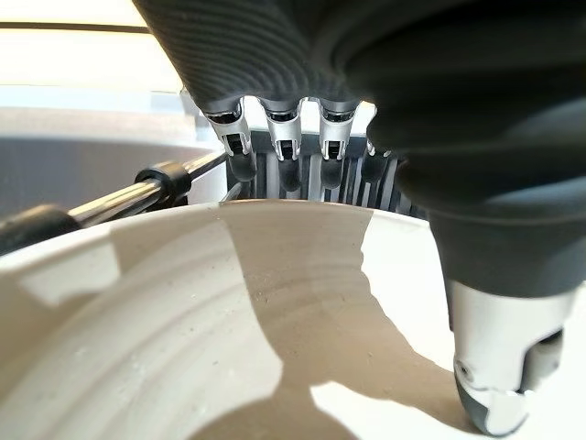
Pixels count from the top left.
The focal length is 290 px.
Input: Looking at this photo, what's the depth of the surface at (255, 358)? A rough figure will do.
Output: 4 in
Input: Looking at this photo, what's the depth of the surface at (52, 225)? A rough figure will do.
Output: 3 in
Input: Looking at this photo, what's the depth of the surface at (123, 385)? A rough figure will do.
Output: 3 in
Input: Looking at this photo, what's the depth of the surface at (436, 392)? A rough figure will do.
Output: 3 in
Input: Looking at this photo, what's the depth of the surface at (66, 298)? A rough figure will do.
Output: 3 in
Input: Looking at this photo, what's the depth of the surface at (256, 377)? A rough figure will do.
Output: 4 in
